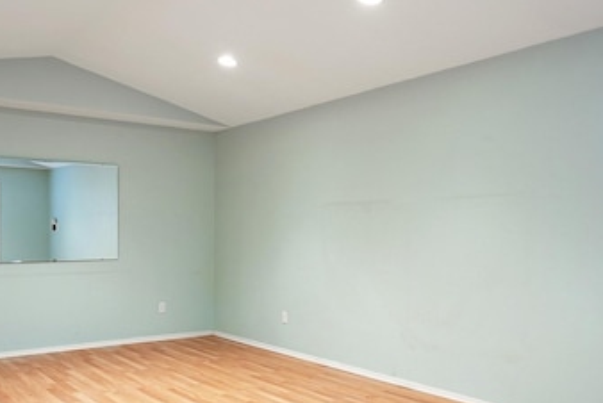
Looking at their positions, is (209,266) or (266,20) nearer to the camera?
(266,20)

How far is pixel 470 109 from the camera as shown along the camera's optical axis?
178 inches

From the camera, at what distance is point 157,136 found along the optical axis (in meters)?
6.64

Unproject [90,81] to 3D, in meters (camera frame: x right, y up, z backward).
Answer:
(-2.04, 1.15, -5.68)

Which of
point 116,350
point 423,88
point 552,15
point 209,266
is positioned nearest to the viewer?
point 552,15

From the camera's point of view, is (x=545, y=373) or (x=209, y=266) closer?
(x=545, y=373)

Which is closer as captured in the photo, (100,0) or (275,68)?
(100,0)

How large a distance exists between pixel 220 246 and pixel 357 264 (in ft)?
7.24

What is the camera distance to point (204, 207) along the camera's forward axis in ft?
23.0

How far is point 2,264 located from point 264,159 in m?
2.83

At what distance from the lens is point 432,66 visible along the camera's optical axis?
15.2 ft

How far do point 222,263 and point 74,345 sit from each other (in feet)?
6.27

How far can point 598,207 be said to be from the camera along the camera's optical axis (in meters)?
3.78

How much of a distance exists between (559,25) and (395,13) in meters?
0.97

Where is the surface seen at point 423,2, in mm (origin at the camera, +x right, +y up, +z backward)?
(715, 1181, -3776)

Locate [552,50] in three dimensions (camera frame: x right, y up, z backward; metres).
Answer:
(1.58, 0.95, -4.07)

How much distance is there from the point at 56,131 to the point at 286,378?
11.0 feet

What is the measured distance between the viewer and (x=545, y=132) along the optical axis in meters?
4.08

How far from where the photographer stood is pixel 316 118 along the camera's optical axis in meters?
5.81

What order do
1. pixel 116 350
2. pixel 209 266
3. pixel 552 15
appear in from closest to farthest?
pixel 552 15
pixel 116 350
pixel 209 266

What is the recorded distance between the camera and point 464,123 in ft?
14.9

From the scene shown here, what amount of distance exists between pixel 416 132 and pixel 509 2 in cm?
137

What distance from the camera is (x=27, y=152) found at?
5653 mm
